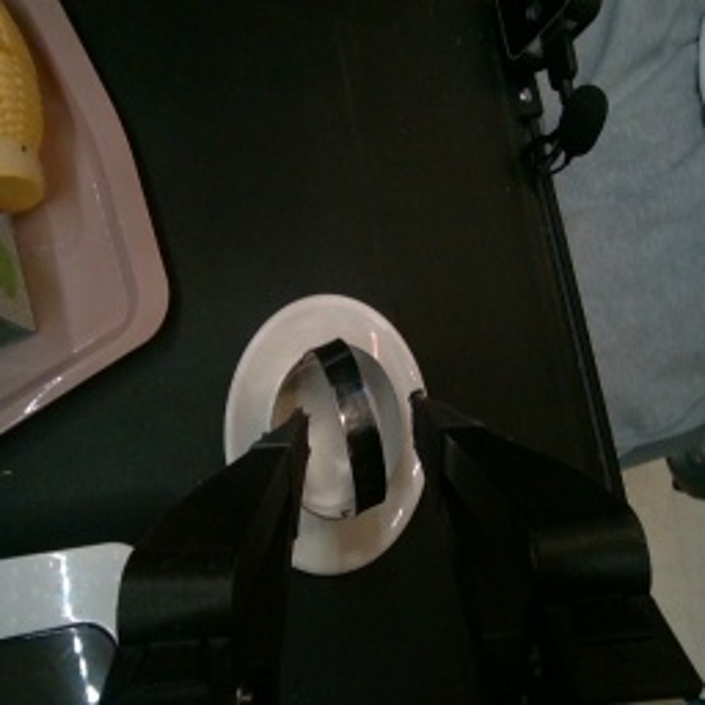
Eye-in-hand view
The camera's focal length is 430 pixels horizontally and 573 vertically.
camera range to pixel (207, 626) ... 7 cm
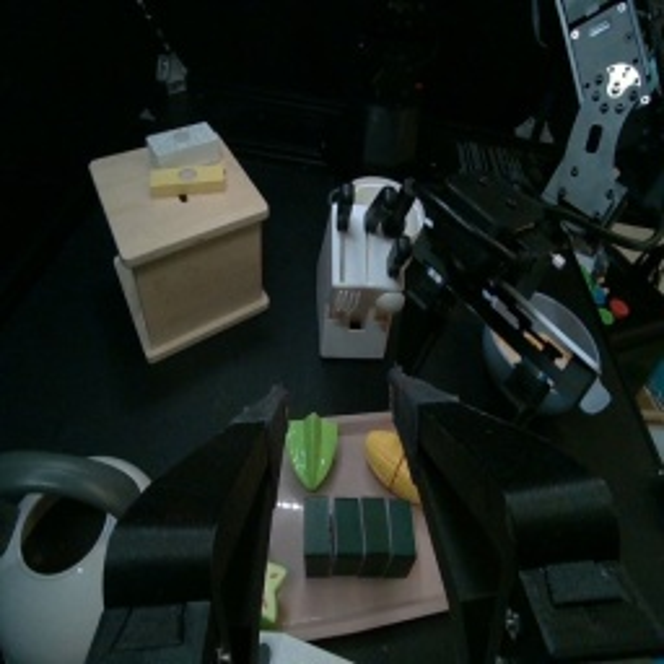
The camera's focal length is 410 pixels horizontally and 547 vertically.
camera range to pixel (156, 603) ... 7 cm
